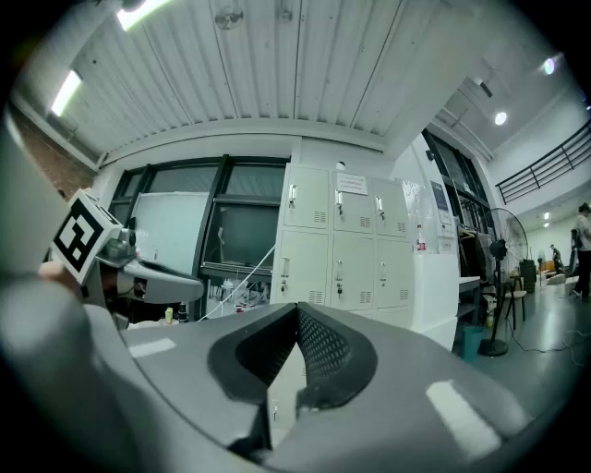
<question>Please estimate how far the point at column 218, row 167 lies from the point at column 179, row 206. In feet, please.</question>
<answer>Approximately 2.5 feet.</answer>
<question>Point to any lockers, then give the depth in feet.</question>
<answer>column 337, row 250, 2.5 feet</answer>
